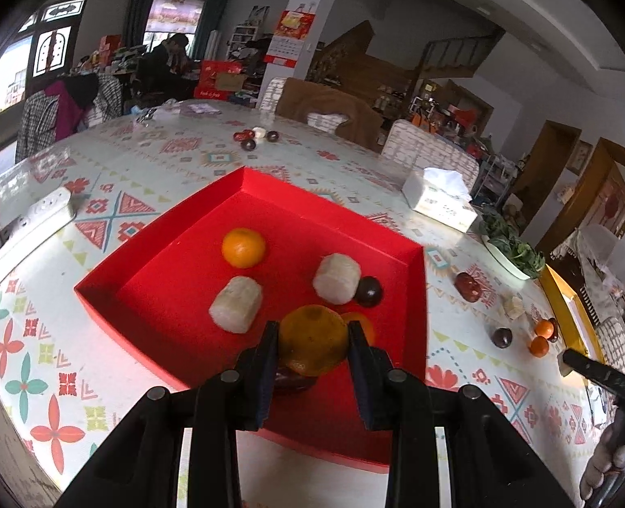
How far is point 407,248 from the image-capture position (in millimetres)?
278

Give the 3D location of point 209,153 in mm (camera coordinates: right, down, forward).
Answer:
(-172, -170, 371)

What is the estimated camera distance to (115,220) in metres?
0.205

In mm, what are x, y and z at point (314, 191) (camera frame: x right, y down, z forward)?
(3, -93, 365)

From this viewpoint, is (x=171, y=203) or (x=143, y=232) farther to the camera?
(x=171, y=203)

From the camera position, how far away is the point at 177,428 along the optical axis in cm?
5.9

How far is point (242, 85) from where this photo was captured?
7.159ft

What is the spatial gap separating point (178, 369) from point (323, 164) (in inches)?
16.93

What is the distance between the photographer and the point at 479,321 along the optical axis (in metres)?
0.262

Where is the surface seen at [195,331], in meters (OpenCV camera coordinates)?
(-0.081, 0.053, 0.155)

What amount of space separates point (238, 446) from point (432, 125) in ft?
10.122

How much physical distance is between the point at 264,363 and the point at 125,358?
4.58 inches

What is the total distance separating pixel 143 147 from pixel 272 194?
0.908ft

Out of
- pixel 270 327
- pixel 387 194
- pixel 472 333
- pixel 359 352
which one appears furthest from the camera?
pixel 387 194

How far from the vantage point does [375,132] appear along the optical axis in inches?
33.92

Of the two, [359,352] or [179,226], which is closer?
[359,352]

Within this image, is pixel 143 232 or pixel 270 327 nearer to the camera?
pixel 270 327

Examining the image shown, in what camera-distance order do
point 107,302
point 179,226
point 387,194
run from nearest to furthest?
point 107,302
point 179,226
point 387,194

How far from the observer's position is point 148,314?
0.490 feet

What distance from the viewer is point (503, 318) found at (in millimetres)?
284

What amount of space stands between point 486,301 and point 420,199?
8.28 inches

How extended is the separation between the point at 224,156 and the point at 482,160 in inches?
167.40

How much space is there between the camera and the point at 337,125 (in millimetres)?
849
